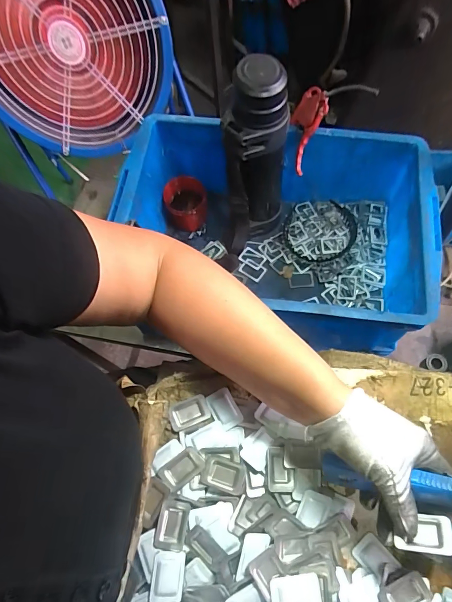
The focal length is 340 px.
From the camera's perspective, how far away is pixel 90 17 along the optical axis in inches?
33.83

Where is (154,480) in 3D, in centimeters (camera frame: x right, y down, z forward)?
(-6.5, 17.2, 30.7)

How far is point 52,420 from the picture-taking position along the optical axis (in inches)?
8.40

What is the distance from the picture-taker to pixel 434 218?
1.745 ft

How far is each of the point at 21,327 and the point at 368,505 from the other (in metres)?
0.281

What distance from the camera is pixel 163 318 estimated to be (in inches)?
12.30

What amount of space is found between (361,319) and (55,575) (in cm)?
43.0

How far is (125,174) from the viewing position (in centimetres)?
63.0

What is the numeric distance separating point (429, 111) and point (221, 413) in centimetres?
137.9

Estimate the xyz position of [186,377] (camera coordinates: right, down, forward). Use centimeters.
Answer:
(-3.8, 8.3, 34.8)

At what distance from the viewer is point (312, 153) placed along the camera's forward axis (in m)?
0.658

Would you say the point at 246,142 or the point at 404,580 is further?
the point at 246,142

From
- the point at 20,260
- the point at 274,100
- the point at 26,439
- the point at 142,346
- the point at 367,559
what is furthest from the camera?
the point at 142,346

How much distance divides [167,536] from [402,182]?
2.275 feet

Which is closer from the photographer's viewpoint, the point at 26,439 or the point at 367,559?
the point at 26,439

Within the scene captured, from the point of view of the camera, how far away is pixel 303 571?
249 millimetres

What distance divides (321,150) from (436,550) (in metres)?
0.620

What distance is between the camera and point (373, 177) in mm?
675

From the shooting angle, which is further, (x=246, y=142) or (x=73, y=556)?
(x=246, y=142)

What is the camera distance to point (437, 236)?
0.518 meters

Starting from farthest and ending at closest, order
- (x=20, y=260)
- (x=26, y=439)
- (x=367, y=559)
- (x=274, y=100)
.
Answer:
(x=274, y=100)
(x=367, y=559)
(x=20, y=260)
(x=26, y=439)

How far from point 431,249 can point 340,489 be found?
1.254ft

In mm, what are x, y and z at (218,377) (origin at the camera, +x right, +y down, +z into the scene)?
(-5, 83, 345)
